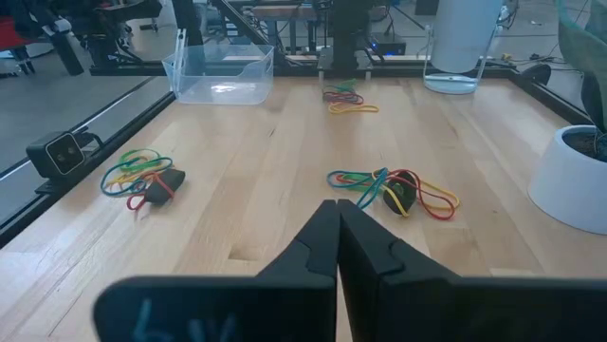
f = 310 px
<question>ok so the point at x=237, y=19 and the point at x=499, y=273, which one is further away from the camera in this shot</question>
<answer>point at x=237, y=19</answer>
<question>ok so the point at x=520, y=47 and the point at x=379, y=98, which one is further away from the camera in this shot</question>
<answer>point at x=520, y=47</answer>
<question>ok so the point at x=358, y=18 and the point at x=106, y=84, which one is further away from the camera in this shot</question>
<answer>point at x=106, y=84</answer>
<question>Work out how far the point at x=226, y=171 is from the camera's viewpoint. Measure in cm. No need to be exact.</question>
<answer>41</answer>
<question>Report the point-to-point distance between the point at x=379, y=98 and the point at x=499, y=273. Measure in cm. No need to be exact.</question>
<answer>41</answer>
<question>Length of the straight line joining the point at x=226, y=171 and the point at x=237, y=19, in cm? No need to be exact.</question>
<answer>43</answer>
